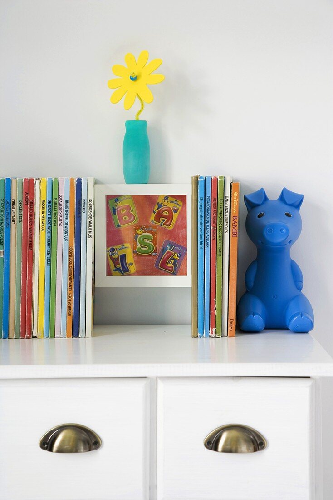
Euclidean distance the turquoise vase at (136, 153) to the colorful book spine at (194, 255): 7.5 inches.
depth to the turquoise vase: 46.9 inches.
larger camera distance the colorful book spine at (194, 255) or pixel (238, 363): The colorful book spine at (194, 255).
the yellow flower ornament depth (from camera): 47.0 inches.
